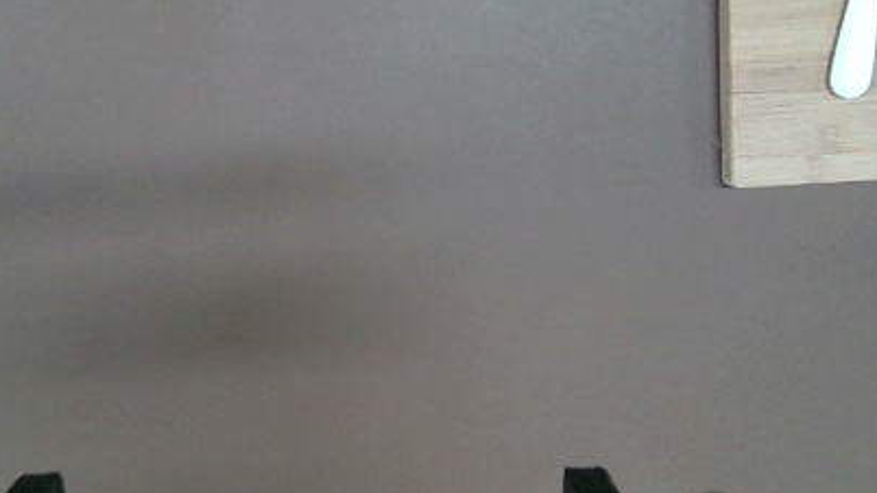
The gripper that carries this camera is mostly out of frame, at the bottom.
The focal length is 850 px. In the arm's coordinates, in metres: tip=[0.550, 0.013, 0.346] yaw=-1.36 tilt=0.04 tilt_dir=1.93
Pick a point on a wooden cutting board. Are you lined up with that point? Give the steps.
Wooden cutting board: pixel (801, 86)
Spot straight below the gripper: (370, 204)
Error right in the picture ≈ 0.249 m
Error up in the picture ≈ 0.068 m
Picture right, in the arm's axes = (cos(yaw), sin(yaw)) = (cos(-1.36), sin(-1.36)) = (0.209, -0.978)
Picture up, in the arm's axes = (-sin(yaw), cos(yaw)) = (0.978, 0.209)
Move = error right × picture right + error up × picture up = 0.249 × (0.209, -0.978) + 0.068 × (0.978, 0.209) = (0.119, -0.229) m
New position = tip + move = (0.550, 0.013) + (0.119, -0.229) = (0.669, -0.216) m
Length of the move = √(0.119² + (-0.229)²) = 0.258 m
Lined up (within 0.02 m)? 0.258 ≥ 0.02, so no
